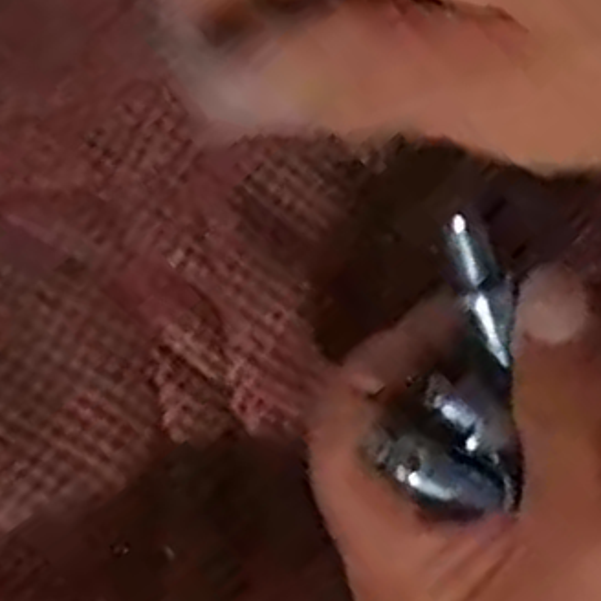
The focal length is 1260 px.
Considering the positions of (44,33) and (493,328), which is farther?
(44,33)

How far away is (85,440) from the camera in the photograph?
0.870ft

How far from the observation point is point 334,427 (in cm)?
25.2

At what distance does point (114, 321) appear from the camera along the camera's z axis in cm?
27.2

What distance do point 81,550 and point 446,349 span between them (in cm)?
8.1

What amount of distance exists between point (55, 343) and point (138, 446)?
0.03 m

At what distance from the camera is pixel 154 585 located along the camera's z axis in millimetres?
256

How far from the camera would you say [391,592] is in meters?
0.24

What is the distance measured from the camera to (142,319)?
0.27 m

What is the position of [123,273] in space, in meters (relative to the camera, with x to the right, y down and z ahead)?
(-0.037, -0.006, 0.274)

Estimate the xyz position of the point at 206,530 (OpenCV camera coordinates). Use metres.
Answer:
(-0.018, 0.045, 0.262)

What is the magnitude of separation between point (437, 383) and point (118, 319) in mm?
69

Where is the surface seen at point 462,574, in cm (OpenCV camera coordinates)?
(3.0, 5.0, 23.7)

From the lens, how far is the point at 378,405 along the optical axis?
0.823ft

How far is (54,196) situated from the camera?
0.28 metres

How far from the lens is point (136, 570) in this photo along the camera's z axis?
0.26 metres

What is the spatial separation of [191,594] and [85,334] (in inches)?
2.25
